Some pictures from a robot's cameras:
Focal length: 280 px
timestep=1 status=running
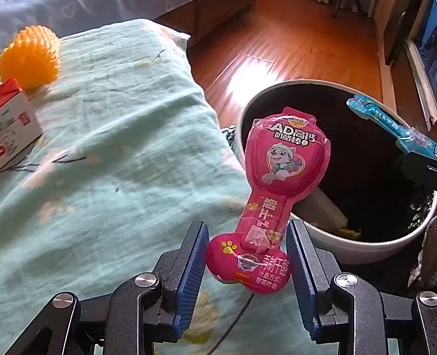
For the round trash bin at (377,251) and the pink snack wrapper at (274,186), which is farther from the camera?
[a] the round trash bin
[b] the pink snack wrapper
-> [a]
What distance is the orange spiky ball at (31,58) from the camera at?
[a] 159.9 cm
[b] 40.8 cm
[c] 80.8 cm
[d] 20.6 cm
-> [d]
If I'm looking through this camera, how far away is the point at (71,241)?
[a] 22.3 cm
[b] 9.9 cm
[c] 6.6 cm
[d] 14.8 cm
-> [d]
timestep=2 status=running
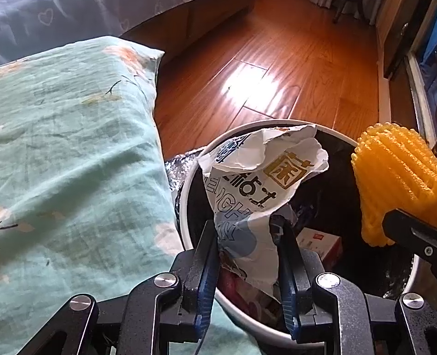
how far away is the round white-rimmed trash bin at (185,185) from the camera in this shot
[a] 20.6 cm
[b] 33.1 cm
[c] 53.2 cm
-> [a]
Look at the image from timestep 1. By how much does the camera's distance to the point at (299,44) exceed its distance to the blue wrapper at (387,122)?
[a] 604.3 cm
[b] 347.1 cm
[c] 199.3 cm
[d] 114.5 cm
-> [d]
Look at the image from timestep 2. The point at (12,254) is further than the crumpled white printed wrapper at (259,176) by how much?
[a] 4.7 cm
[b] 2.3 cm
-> [a]
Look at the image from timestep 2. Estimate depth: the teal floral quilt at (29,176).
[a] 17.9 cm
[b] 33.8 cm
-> [a]
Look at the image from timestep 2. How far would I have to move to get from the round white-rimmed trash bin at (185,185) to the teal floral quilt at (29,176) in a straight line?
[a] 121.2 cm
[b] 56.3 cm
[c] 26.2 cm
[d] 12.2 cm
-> [d]
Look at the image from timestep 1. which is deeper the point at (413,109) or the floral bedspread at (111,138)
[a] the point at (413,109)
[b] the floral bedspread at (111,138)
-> [a]
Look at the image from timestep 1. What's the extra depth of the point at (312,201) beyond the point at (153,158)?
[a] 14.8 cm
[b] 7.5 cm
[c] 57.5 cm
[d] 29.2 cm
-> [a]
